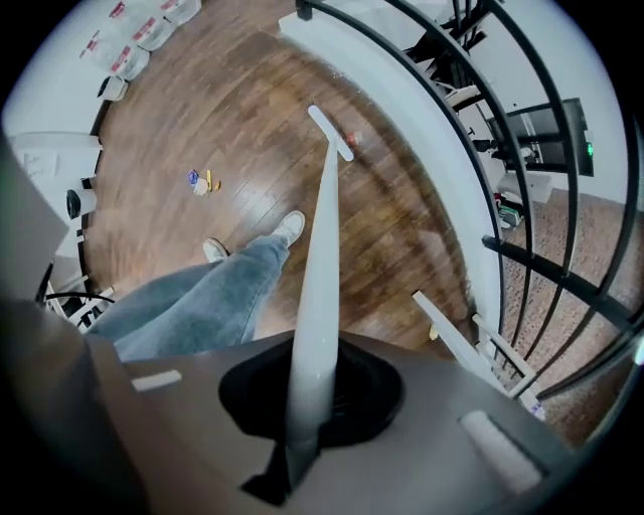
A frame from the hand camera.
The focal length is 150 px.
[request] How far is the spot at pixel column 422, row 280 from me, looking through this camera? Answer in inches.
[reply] 31
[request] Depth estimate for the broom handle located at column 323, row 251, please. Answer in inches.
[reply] 4
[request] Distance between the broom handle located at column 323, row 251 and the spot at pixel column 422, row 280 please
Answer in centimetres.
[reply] 91
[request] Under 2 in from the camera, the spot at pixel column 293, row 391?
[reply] no
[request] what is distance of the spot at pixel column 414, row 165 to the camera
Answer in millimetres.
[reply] 569
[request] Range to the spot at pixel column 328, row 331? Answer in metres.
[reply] 0.08
